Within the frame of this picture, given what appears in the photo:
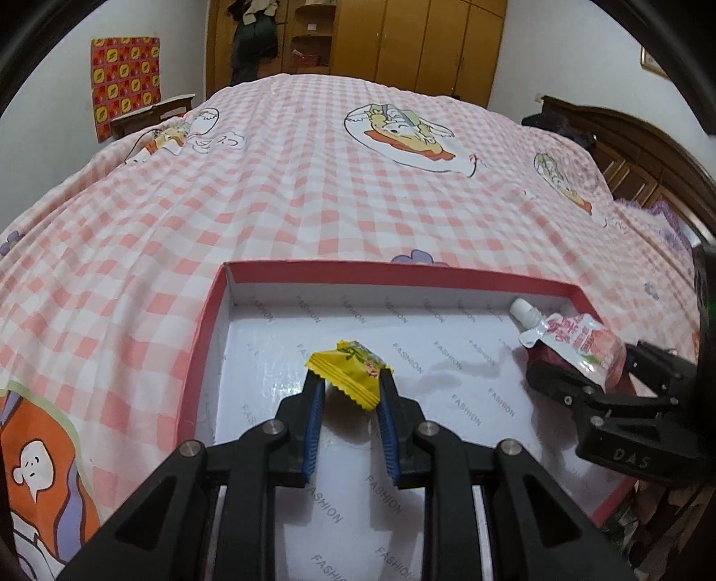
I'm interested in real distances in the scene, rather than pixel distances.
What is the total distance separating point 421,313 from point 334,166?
255 millimetres

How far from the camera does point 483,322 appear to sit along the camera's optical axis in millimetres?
167

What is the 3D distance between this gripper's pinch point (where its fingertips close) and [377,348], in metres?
0.025

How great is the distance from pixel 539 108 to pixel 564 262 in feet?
7.289

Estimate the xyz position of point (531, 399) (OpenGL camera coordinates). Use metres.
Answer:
(0.114, -0.058, -0.134)

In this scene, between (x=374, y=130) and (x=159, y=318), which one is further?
(x=374, y=130)

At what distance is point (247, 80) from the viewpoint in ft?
6.910

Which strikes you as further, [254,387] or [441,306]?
[441,306]

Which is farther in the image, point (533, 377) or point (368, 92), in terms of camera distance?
point (368, 92)

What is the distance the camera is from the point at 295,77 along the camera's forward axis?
590 millimetres

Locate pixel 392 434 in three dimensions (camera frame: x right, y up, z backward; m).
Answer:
(0.014, -0.040, -0.078)

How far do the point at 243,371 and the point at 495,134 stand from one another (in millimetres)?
833

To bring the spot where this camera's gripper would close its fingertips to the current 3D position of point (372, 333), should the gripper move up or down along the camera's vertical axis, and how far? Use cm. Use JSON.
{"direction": "up", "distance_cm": 2.0}

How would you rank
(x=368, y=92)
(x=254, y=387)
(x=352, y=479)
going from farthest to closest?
(x=368, y=92) > (x=254, y=387) > (x=352, y=479)

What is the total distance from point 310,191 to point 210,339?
0.651 ft

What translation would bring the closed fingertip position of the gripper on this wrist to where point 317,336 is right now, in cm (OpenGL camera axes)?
(-1.5, 1.9, -1.4)

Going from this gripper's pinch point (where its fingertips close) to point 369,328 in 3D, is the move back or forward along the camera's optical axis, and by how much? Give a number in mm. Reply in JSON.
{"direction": "forward", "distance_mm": 21}

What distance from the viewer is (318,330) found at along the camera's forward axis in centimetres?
14.7

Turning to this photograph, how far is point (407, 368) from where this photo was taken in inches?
5.46

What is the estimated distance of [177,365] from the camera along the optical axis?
11.8cm

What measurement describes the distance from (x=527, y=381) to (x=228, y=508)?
170 millimetres

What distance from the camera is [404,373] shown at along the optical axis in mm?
136

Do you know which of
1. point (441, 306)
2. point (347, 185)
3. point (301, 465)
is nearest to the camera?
point (301, 465)

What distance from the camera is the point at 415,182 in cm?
33.3

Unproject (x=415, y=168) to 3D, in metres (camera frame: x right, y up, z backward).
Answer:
(0.107, 0.213, -0.377)

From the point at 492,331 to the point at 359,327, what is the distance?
0.090 metres

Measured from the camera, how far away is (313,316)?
0.499 feet
